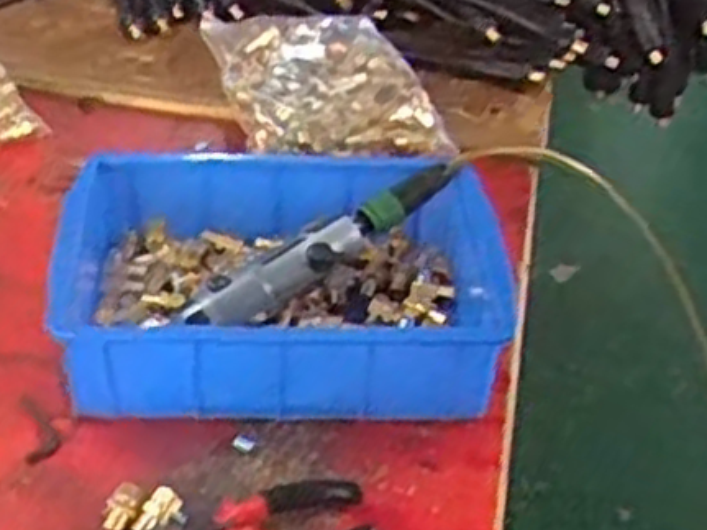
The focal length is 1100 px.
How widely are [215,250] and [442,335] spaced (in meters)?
0.23

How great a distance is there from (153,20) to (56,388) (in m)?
0.54

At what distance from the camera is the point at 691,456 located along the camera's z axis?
1.81 m

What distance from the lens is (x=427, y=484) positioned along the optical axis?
0.69 m

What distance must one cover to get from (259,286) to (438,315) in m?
0.14

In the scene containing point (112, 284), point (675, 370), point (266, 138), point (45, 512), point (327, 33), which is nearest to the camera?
point (45, 512)

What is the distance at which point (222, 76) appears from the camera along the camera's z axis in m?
1.04

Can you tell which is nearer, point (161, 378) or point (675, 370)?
point (161, 378)

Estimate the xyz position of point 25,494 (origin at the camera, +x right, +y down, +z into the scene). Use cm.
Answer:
(-19.8, 13.9, 65.0)

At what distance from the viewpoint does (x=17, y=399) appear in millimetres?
713

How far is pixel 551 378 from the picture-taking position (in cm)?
192.0

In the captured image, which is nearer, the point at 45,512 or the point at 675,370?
the point at 45,512

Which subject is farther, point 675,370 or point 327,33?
point 675,370

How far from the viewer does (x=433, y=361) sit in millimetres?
683

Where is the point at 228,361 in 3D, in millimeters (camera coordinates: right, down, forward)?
(-78, 61, 686)

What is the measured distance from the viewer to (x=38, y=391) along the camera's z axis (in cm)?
71.9

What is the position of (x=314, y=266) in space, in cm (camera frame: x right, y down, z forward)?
(-2.7, 0.1, 76.1)

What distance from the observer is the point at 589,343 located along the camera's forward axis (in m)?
1.99

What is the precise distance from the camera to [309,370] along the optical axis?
69.0 centimetres

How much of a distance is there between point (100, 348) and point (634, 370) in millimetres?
1458

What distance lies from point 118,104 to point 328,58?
0.692 ft

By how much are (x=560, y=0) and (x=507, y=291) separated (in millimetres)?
480

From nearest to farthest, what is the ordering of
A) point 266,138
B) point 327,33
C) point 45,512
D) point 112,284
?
point 45,512 < point 112,284 < point 266,138 < point 327,33
